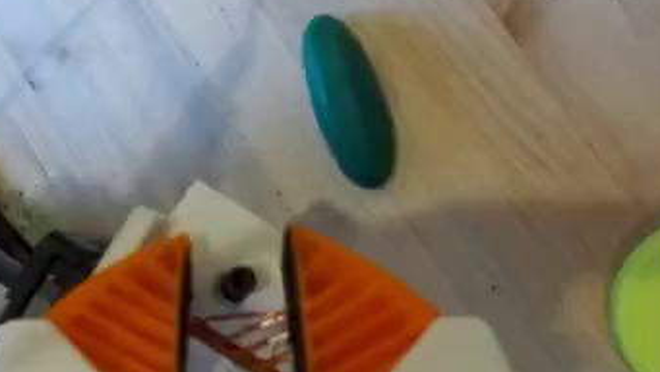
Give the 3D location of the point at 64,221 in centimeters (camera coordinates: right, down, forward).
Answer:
(-15.5, 2.1, 39.8)

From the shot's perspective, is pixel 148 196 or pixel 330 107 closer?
pixel 330 107

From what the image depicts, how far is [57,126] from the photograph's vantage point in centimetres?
40.1

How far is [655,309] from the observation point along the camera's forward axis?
333 millimetres

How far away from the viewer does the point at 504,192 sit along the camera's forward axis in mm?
363

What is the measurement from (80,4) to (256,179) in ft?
0.484

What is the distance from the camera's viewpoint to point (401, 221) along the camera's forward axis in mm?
370

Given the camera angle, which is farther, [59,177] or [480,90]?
[59,177]

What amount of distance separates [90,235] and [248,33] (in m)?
0.146

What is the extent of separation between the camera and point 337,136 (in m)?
0.348

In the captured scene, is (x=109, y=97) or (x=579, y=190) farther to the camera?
(x=109, y=97)

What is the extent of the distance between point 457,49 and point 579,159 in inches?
3.11

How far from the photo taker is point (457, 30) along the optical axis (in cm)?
36.9

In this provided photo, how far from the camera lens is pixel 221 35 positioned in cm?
38.7

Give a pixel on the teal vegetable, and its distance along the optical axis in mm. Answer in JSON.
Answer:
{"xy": [345, 99], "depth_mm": 345}

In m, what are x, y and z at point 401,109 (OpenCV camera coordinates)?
(0.035, -0.039, 0.371)

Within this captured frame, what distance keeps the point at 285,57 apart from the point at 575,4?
142mm

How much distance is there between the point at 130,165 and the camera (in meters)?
0.393

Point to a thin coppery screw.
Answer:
[250, 341]
